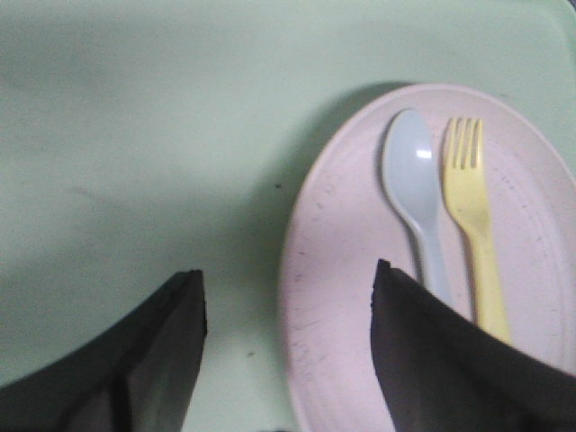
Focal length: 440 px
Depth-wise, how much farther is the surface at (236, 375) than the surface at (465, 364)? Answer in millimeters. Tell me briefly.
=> Depth difference is 94 mm.
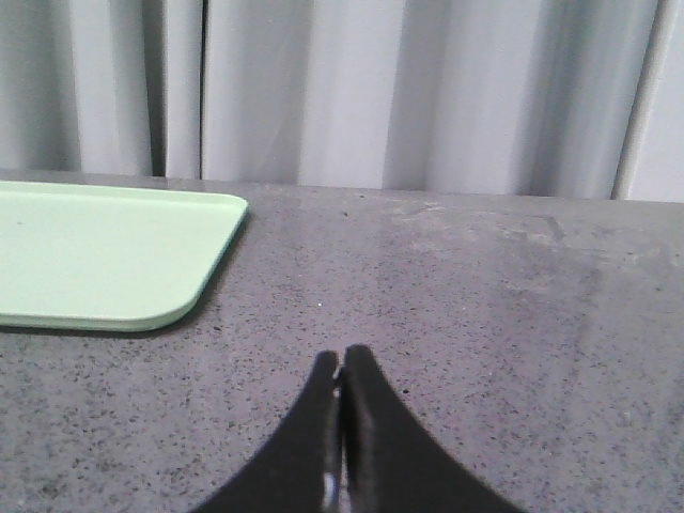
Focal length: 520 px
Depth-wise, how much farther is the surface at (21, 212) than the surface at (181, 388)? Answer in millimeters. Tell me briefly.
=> Depth difference is 231 mm.
